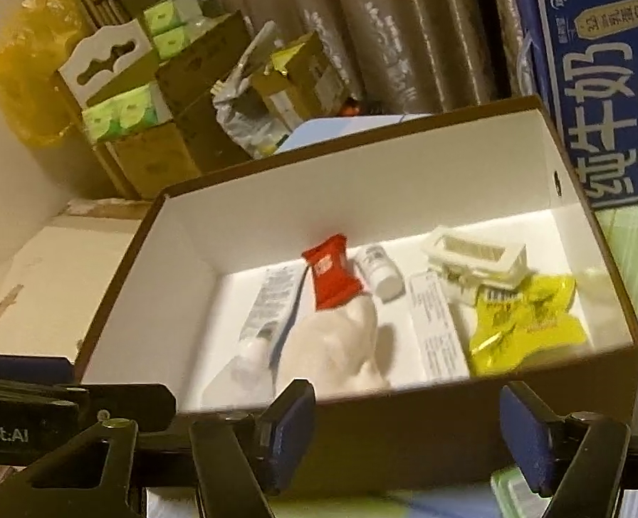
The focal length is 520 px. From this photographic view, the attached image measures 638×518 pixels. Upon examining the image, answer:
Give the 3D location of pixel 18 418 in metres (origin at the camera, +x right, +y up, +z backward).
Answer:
(-0.094, -0.047, -0.139)

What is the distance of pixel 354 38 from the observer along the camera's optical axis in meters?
1.701

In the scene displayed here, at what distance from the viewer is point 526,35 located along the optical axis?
1.227ft

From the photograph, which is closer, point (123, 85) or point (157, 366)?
point (157, 366)

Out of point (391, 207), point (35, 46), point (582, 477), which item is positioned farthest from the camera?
point (35, 46)

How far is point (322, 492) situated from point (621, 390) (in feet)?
0.647

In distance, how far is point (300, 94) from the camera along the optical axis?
1.125 m

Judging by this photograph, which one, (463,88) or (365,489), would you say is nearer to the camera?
(365,489)

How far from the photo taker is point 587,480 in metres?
0.067

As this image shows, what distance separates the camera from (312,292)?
479 mm

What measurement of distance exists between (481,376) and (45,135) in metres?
1.600

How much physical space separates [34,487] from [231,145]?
1318mm

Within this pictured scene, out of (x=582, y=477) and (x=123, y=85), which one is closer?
(x=582, y=477)

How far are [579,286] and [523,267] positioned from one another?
4.7 centimetres

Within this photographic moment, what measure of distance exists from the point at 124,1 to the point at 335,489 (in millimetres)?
1795

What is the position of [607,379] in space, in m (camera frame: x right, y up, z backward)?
(0.129, -0.056, -0.212)

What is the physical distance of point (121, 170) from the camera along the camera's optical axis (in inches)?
56.42

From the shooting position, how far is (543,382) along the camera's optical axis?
216 millimetres

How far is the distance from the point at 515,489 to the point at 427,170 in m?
0.273

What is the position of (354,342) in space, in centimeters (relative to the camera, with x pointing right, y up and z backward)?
(2.4, -5.7, -36.3)

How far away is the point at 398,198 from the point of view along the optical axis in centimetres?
45.5

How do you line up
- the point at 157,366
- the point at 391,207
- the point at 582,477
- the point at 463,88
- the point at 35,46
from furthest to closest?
1. the point at 463,88
2. the point at 35,46
3. the point at 391,207
4. the point at 157,366
5. the point at 582,477

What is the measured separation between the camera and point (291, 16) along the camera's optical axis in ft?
5.588
